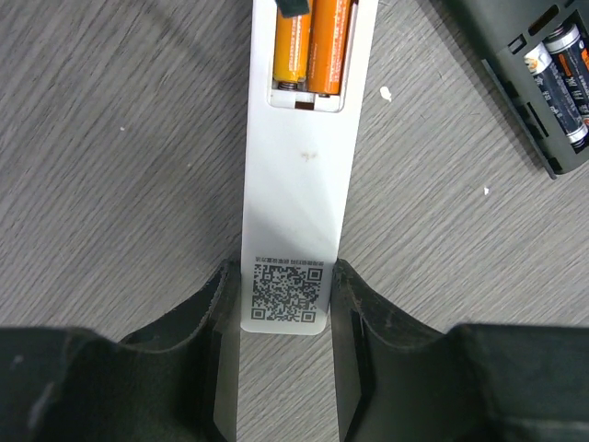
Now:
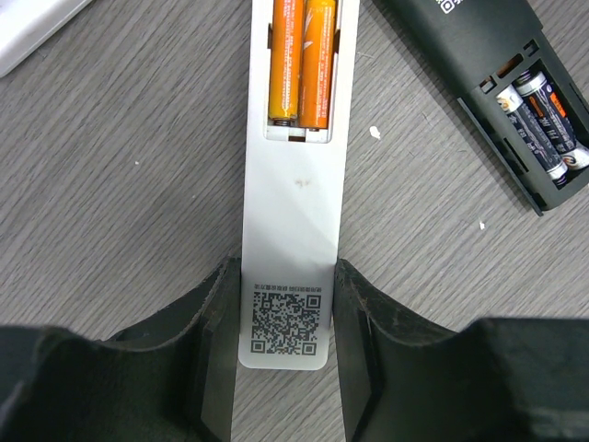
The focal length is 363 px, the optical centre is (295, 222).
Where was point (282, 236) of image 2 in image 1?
[290, 213]
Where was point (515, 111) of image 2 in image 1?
[543, 72]
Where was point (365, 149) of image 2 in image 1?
[375, 112]
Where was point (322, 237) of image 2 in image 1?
[327, 213]
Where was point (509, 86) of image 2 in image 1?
[539, 43]
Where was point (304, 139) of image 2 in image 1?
[312, 106]
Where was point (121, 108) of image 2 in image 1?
[98, 64]
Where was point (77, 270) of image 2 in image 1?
[68, 244]
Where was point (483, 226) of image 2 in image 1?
[487, 192]
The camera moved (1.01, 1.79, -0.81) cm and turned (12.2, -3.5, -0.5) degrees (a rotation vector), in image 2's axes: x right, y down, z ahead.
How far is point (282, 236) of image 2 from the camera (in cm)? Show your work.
In image 1: (290, 213)
Lens distortion: small
Corrected for the turn = (290, 213) rotated by (-12.2, 3.5, 0.5) degrees = (312, 291)
Disparity in y = 291 - 236 = 55 px
Pixels from centre = 291 - 222 = 69 px
Depth = (focal length · move down - pixels from centre · move ahead) / disparity = (363 · 1.79 - 69 · (-0.81)) / 55 = (649.77 - (-55.89)) / 55 = 705.66 / 55 = 12.8 cm
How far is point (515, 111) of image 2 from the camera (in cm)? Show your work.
In image 1: (543, 72)
Lens distortion: small
Corrected for the turn = (543, 72) rotated by (-12.2, 3.5, 0.5) degrees = (561, 154)
Disparity in x = 561 - 515 = 46 px
Pixels from centre = 561 - 295 = 266 px
Depth = (focal length · move right - pixels from centre · move ahead) / disparity = (363 · 1.01 - 266 · (-0.81)) / 46 = (366.63 - (-215.46)) / 46 = 582.09 / 46 = 12.7 cm
